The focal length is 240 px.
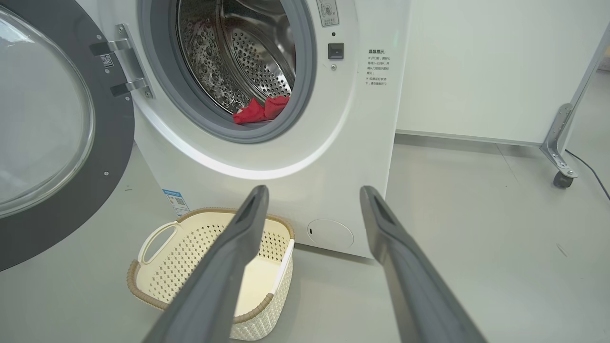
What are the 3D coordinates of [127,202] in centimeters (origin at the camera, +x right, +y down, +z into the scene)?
(-61.0, 4.8, 78.9)

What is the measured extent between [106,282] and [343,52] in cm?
69.8

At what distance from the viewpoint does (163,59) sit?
41.3cm

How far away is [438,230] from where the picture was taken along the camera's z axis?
0.59m

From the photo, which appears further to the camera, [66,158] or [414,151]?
[414,151]

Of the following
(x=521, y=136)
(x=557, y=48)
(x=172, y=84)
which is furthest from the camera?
(x=521, y=136)

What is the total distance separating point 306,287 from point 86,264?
575 millimetres

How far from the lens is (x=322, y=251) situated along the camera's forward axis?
0.57 metres

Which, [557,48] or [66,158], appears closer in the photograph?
[66,158]

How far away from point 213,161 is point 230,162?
4.0cm

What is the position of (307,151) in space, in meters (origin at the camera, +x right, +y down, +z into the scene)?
(0.007, -0.068, 0.414)

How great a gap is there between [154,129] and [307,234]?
0.39 metres

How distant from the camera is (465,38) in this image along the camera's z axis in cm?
67.2

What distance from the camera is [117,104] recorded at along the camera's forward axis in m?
0.40

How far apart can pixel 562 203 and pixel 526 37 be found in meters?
0.49

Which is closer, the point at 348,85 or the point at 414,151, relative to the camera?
the point at 348,85

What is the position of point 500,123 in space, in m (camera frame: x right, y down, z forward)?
(0.677, -0.225, 0.774)

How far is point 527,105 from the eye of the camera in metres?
0.72

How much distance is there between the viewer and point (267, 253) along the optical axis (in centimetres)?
52.9

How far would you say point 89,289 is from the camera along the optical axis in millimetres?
518

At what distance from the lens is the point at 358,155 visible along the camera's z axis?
37.7 cm

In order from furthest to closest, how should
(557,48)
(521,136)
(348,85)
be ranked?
(521,136), (557,48), (348,85)

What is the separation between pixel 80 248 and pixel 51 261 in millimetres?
70
